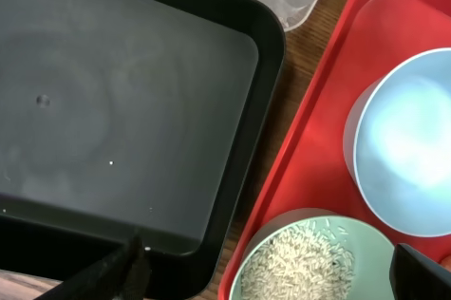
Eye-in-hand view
**Question:** Straight-line distance, gripper fingertips to the shallow black rectangular tray at (39, 236)?
**Answer:** Approximately 19 cm.

**Question:** Straight-line distance, gripper fingertips to the pale blue bowl at (434, 141)?
**Answer:** Approximately 20 cm.

